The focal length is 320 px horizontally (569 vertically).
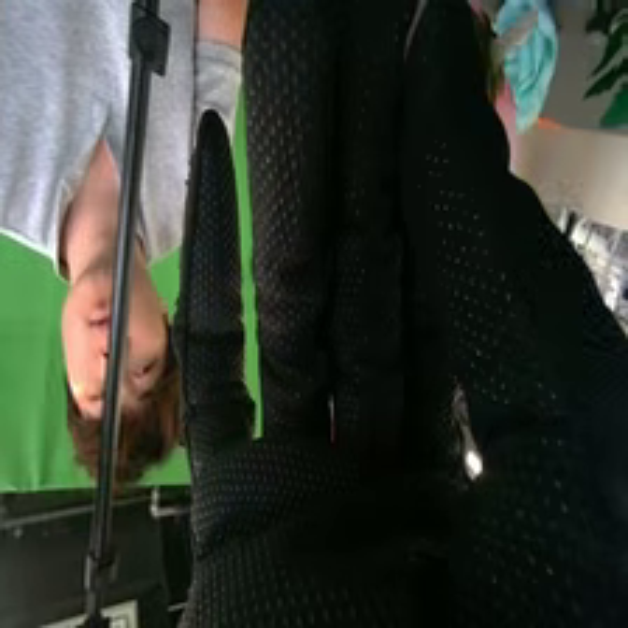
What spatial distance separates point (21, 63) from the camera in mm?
536

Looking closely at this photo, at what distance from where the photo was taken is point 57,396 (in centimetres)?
111.9

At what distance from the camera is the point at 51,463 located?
1.16m

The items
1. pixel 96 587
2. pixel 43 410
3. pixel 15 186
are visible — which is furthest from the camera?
pixel 43 410

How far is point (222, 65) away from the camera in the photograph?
1.995 feet

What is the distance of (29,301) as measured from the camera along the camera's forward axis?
1.01m

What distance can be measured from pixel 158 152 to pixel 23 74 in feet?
0.73

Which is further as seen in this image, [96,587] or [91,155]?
[91,155]

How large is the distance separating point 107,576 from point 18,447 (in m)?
0.95

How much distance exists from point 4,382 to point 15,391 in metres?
0.03

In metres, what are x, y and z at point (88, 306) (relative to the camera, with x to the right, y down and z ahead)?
(-0.433, -0.005, 0.595)

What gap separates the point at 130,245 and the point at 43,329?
0.98 meters

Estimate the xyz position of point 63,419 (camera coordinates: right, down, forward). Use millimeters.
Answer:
(-928, 221, 1145)

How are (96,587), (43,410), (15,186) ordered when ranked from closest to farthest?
(96,587) → (15,186) → (43,410)

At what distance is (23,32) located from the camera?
52.8 centimetres

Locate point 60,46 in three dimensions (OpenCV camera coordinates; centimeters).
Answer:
(-45.4, -26.4, 55.5)

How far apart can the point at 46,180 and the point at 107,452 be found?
1.254ft

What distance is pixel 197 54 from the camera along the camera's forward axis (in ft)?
1.94

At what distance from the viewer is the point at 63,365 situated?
110.9cm

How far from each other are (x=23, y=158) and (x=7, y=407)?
77.0 centimetres

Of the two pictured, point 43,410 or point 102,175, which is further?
point 43,410

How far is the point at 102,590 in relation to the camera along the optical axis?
467mm
